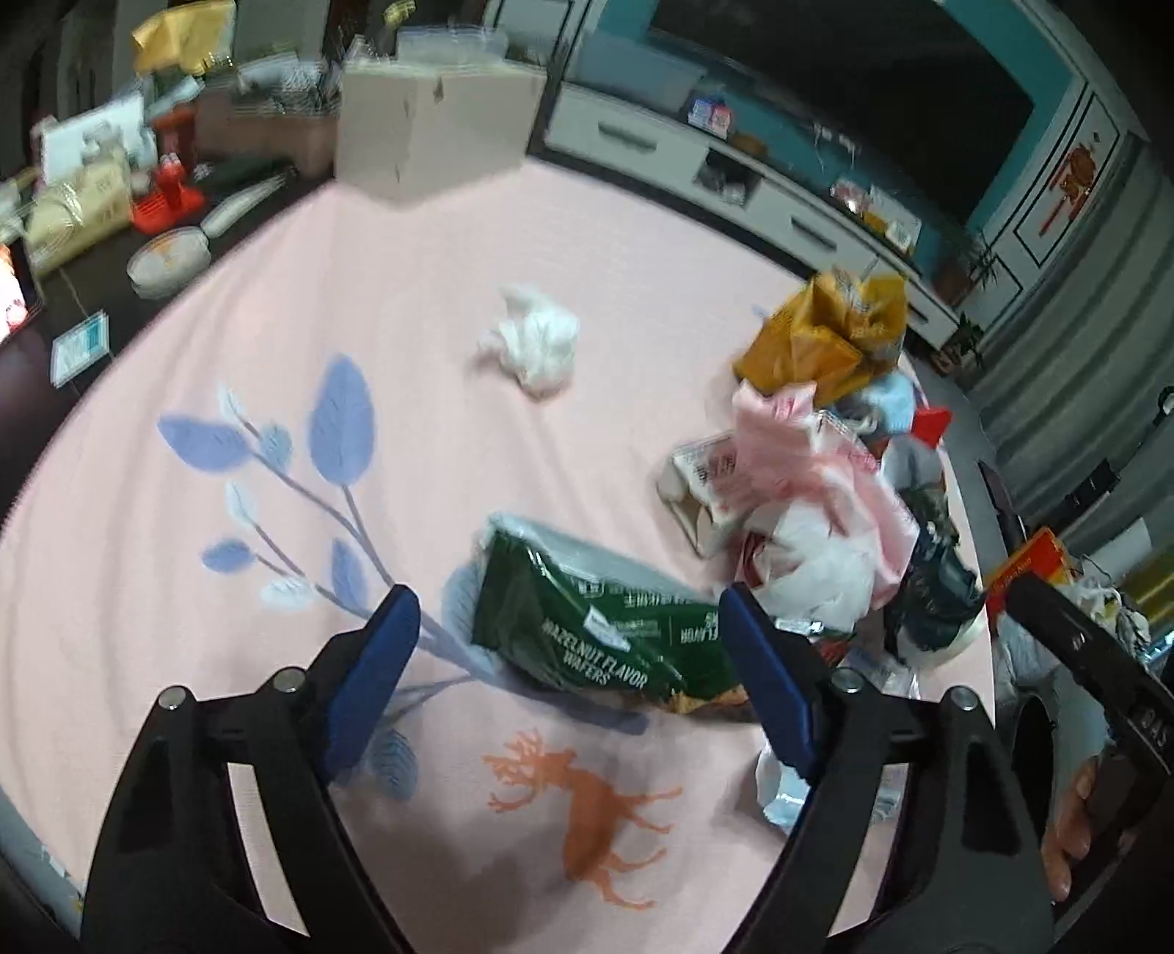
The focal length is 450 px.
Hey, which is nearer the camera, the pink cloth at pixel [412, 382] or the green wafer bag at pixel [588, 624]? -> It's the green wafer bag.
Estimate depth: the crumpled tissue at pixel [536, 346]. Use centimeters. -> Looks like 20.7 cm.
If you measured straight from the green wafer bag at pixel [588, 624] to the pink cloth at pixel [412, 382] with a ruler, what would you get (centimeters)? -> roughly 14.7 cm
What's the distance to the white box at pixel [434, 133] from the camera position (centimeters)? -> Roughly 26.4 cm.
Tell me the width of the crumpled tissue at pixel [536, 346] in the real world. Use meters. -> About 0.042 m, judging by the image.
